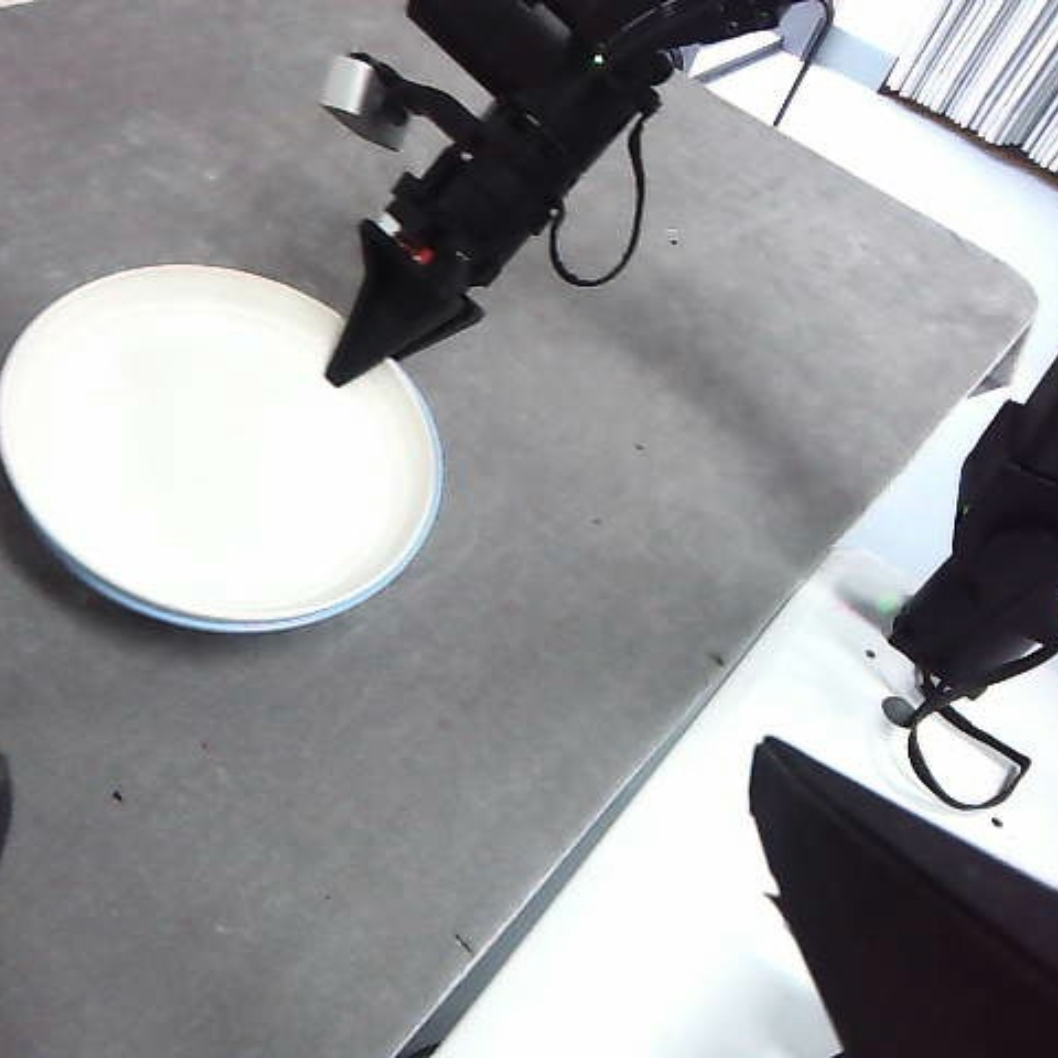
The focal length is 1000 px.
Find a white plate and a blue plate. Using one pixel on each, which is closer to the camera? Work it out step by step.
White plate: pixel (214, 439), depth ~ 51.5 cm
Blue plate: pixel (241, 622), depth ~ 44.6 cm
Comparison: 44.6 < 51.5
Closer: blue plate
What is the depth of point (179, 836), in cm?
42.3
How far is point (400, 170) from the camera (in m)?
0.804
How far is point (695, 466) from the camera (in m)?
0.648
